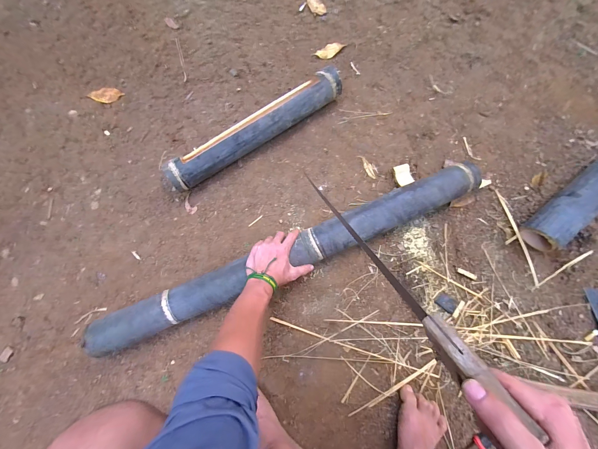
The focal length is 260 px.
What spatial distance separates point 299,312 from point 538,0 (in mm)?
1232

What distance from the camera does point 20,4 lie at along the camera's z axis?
0.873 m

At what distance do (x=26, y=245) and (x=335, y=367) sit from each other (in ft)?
2.733

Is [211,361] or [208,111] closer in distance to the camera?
[211,361]

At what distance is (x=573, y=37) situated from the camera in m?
0.772

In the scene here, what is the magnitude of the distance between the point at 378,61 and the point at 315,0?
0.980 ft

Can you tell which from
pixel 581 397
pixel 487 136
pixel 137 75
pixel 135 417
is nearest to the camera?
pixel 135 417

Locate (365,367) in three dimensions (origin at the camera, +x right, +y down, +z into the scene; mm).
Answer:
(151, 324, 582)

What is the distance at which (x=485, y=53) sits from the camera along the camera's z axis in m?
0.763

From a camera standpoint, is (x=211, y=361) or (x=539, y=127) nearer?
(x=211, y=361)

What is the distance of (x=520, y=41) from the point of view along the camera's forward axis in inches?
30.17

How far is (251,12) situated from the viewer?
0.809 meters

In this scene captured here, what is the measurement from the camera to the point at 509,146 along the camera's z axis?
0.688 meters

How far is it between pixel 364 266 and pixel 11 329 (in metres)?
0.877

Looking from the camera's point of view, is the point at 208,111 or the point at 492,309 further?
the point at 208,111

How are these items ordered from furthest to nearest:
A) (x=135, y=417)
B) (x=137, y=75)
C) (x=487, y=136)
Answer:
(x=137, y=75) > (x=487, y=136) > (x=135, y=417)

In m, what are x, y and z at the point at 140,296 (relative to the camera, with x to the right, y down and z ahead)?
(-0.394, 0.179, 0.638)

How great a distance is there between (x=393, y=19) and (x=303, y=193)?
0.622m

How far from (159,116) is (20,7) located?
27.67 inches

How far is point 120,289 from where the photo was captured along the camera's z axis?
2.104 ft

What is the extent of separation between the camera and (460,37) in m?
0.765

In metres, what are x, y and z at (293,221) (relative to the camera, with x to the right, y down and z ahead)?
(-0.014, -0.008, 0.672)

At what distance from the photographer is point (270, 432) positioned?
52.6 centimetres
